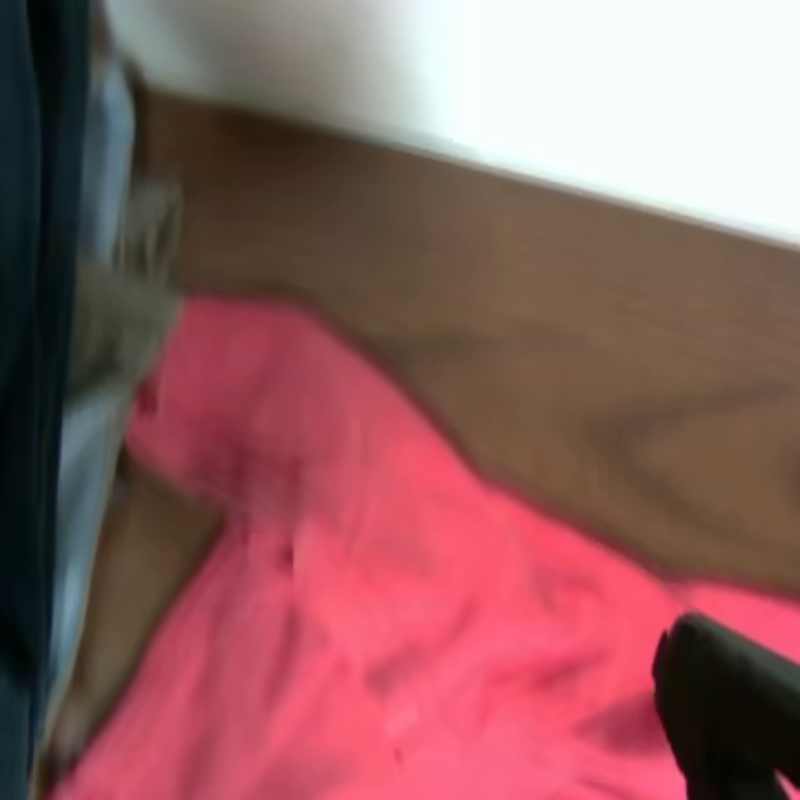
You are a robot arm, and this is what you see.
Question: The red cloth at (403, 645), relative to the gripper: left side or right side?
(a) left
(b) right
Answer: (b) right

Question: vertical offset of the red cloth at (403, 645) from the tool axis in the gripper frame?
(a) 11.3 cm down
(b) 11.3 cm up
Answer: (a) 11.3 cm down

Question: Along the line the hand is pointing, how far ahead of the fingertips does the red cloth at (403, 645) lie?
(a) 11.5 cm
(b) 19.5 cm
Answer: (a) 11.5 cm

